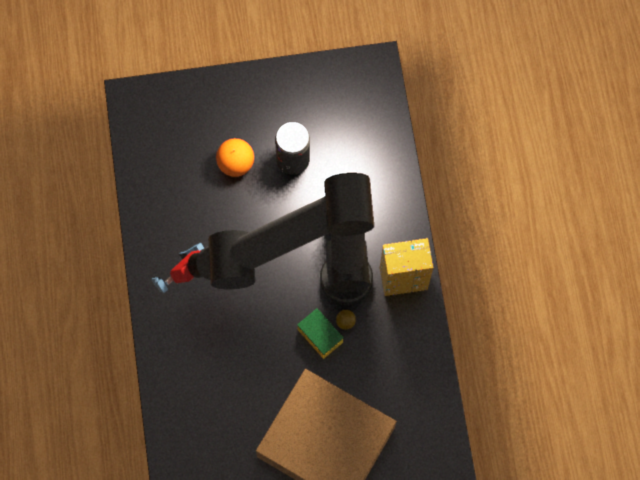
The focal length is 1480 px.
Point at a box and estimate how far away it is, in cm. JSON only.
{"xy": [406, 267], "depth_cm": 308.7}
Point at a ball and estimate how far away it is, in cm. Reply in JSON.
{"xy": [345, 319], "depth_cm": 318.1}
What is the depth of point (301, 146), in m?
3.200
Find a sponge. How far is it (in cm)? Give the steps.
Position in the image: (320, 333)
Opposite edges: (306, 317), (334, 349)
Apparent size = √((334 − 306)² + (349 − 317)²) = 43 px
Physical size ≈ 9.1 cm
Distance from the camera = focal length × physical size ÷ apparent size = 1480 × 9.1 ÷ 43 = 313.2 cm
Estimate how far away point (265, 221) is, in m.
3.292
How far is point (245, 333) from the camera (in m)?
3.213
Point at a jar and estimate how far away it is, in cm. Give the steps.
Position in the image: (292, 148)
Opposite edges: (276, 148), (309, 148)
Apparent size = 309 − 276 = 33 px
Physical size ≈ 7.2 cm
Distance from the camera = focal length × physical size ÷ apparent size = 1480 × 7.2 ÷ 33 = 322.9 cm
